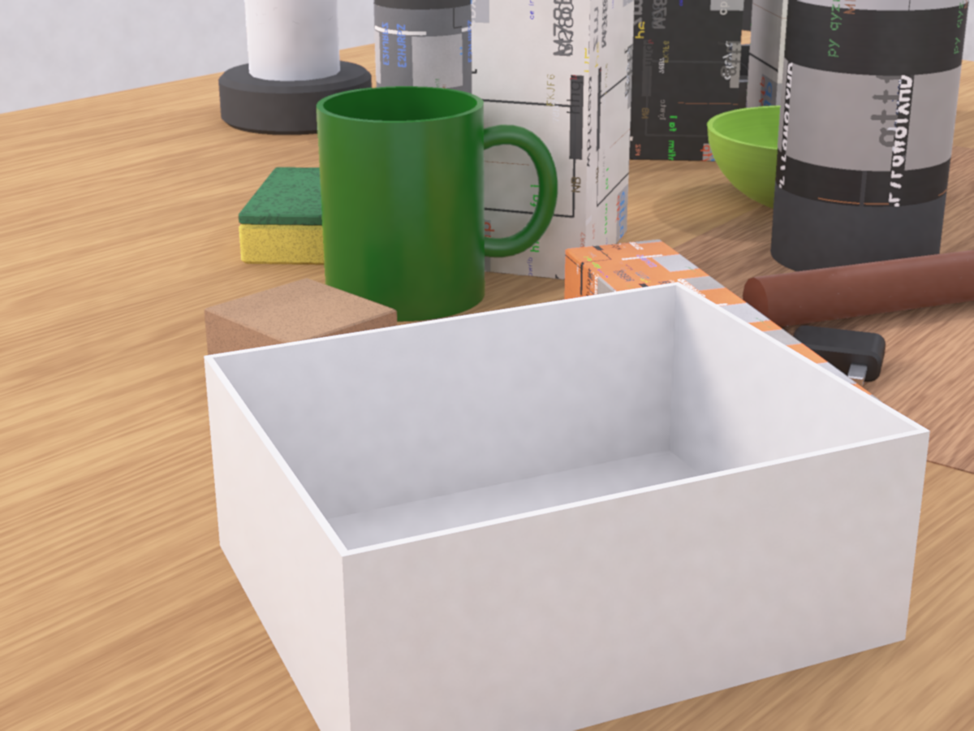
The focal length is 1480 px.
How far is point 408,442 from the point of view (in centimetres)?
52.3

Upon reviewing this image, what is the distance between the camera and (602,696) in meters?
0.41

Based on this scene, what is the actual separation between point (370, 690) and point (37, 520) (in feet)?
0.65

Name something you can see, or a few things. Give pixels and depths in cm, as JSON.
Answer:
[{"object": "bin", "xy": [568, 573], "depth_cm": 39.2}]

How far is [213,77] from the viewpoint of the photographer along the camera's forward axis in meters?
1.25

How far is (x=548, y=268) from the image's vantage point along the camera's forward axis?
76.4 cm

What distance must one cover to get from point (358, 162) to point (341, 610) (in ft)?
1.15

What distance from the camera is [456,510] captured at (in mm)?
526

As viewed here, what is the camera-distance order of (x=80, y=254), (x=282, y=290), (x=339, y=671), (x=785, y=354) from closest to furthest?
1. (x=339, y=671)
2. (x=785, y=354)
3. (x=282, y=290)
4. (x=80, y=254)

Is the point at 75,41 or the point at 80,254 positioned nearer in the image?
the point at 80,254

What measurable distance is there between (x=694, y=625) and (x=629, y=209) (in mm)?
496

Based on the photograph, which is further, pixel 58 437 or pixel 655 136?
pixel 655 136

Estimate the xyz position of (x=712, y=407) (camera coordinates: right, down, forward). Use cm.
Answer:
(8.1, 1.5, 53.5)

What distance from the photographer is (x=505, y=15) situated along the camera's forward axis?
0.72 metres

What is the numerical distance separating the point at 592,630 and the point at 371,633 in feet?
0.21

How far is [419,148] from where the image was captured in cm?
67.9

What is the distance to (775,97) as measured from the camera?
98.0cm

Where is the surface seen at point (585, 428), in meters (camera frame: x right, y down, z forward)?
(0.037, 0.023, 0.552)
